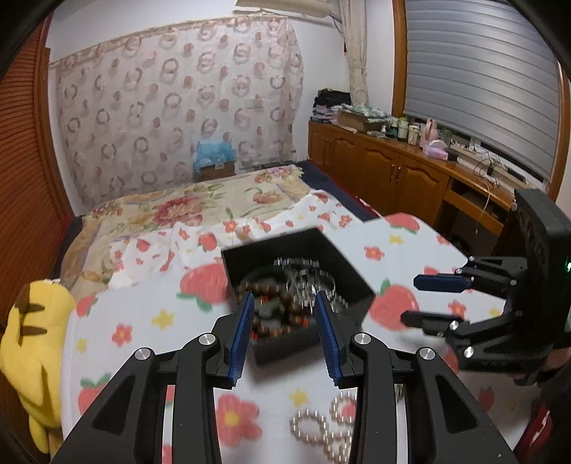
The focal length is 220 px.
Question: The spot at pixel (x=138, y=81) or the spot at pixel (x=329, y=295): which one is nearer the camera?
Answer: The spot at pixel (x=329, y=295) is closer to the camera.

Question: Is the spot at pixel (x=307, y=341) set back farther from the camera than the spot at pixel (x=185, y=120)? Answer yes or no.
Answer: no

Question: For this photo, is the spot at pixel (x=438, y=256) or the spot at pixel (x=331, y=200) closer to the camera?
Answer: The spot at pixel (x=438, y=256) sits closer.

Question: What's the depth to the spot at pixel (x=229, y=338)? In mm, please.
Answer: 80 mm from the camera.

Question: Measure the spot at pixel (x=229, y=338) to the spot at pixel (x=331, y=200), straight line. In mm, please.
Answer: Estimated: 987 mm.

